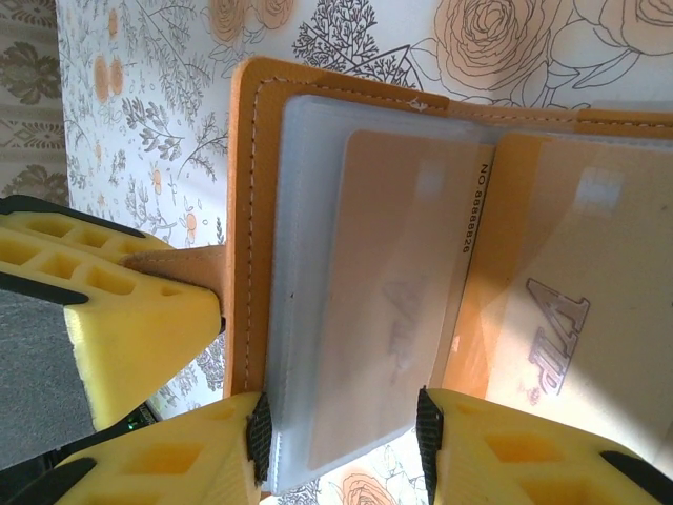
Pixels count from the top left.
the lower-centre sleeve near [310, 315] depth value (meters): 0.089
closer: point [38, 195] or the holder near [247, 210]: holder near [247, 210]
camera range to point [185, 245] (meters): 0.276
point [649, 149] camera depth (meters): 0.087
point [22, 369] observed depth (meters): 0.090
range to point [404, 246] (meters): 0.100
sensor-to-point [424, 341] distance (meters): 0.119
